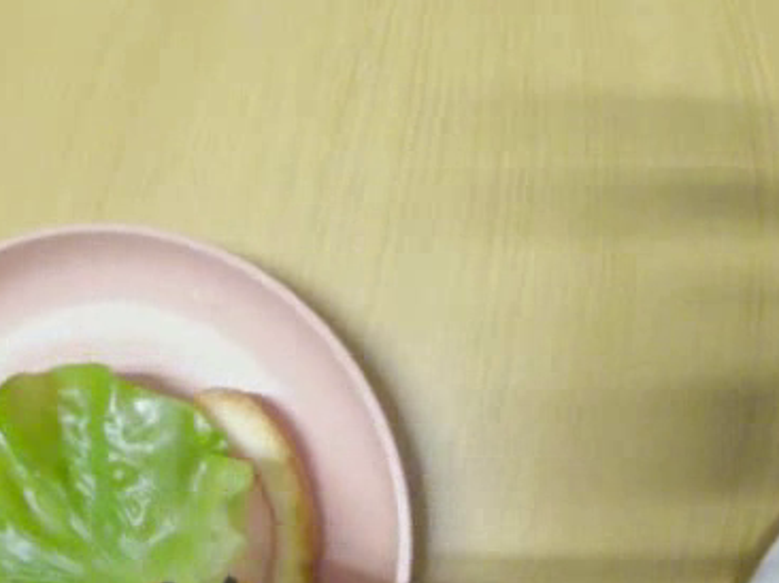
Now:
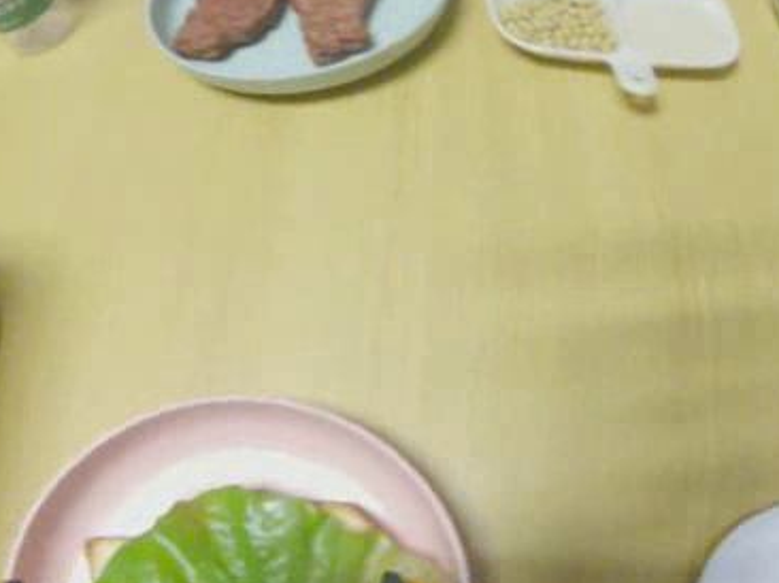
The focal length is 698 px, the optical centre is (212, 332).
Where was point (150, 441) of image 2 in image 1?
[8, 282]
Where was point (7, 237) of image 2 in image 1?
out of view
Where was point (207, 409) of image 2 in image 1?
[72, 250]
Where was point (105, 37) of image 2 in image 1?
out of view
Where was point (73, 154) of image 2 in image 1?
out of view
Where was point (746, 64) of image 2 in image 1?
out of view
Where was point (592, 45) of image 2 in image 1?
out of view
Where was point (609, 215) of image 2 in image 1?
[652, 48]
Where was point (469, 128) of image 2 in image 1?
out of view
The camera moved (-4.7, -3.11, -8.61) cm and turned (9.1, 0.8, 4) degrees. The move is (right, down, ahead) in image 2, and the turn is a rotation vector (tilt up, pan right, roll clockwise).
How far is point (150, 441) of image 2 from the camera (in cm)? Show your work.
Match in image 1: (8, 282)
Lens distortion: too large to triangulate
Depth ≈ 31.5 cm
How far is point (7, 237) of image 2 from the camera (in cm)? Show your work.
Match in image 1: out of view, so can't triangulate
Depth ≈ 42.8 cm
